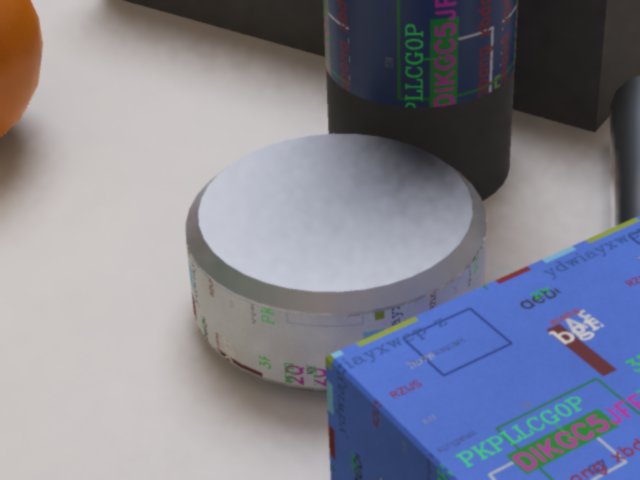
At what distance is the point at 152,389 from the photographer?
415 mm

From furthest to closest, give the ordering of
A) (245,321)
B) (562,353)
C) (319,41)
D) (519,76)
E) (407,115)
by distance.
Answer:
1. (319,41)
2. (519,76)
3. (407,115)
4. (245,321)
5. (562,353)

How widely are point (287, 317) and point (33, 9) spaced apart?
0.553 ft

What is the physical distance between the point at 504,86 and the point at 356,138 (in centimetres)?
5.2

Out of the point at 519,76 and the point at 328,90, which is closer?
the point at 328,90

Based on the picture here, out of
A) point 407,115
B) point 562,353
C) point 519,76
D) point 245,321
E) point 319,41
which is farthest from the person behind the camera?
point 319,41

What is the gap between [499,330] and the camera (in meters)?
0.32

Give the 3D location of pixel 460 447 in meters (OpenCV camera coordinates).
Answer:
(0.027, 0.040, 0.290)

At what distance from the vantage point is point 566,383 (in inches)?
11.96

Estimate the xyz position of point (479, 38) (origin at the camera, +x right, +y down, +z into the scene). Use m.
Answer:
(0.047, -0.060, 0.445)

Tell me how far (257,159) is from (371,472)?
0.492 ft

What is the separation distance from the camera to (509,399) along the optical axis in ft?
0.99

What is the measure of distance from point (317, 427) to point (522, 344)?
3.96 inches

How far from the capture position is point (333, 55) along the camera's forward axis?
0.46 meters

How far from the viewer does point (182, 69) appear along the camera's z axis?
558mm

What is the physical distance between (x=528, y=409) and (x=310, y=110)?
250 mm

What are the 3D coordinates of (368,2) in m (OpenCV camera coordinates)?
(0.014, -0.069, 0.438)

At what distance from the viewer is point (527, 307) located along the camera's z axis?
1.062ft

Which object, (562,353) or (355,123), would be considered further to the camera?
(355,123)

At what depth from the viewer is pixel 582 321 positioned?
12.57 inches

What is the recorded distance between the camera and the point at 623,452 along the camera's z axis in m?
0.29

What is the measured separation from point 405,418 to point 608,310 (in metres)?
0.06
